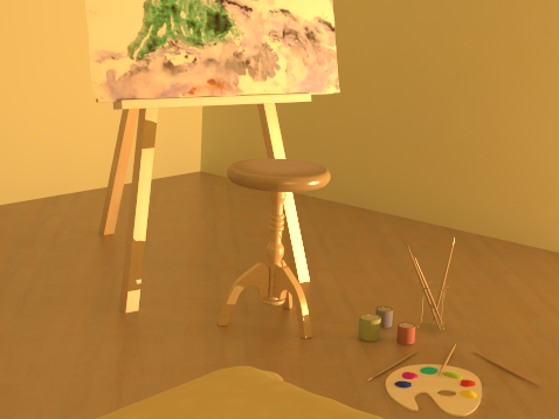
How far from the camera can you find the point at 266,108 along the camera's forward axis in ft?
13.1

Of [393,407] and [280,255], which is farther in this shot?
[280,255]

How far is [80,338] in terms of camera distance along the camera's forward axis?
3.44 metres

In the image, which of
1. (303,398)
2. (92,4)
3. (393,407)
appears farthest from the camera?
(92,4)

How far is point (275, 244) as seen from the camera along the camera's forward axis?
3.56 meters

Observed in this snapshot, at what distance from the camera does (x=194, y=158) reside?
240 inches

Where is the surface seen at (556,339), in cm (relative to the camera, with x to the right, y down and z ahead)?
(96, 45, 359)

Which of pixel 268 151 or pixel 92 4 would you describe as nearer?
pixel 92 4

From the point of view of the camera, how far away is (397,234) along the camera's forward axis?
4905 mm

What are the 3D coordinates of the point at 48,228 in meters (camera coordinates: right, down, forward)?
(-1.03, 0.08, 4.75)

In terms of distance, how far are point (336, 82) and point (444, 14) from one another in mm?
1078

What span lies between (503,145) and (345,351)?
1802 mm

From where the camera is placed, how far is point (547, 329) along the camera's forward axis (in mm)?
3687

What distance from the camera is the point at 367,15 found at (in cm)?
520

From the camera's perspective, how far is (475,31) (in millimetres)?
4813

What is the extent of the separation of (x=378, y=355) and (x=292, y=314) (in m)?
0.46

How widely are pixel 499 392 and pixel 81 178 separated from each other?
3.00 m

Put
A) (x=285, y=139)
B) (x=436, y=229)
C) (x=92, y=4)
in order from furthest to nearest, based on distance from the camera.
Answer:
(x=285, y=139) → (x=436, y=229) → (x=92, y=4)

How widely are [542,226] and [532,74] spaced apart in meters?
0.70

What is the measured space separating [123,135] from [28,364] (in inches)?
57.2

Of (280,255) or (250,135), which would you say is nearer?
(280,255)

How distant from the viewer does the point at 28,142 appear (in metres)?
5.19

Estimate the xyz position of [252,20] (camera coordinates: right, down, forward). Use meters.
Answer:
(-0.10, -0.71, 3.88)
